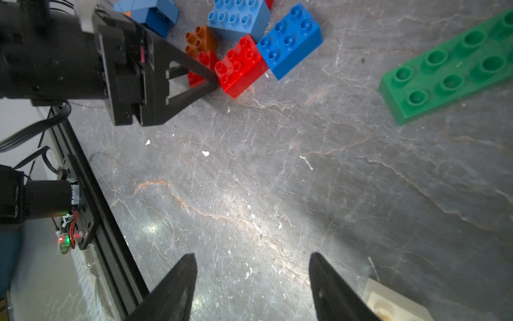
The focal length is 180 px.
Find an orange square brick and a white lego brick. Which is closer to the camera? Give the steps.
Orange square brick: pixel (202, 40), depth: about 20.3 cm
White lego brick: pixel (392, 308), depth: about 10.5 cm
Comparison: 10.5 < 20.3
Answer: white lego brick
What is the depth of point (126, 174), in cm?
28.8
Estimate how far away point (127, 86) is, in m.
0.13
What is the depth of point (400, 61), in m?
0.13
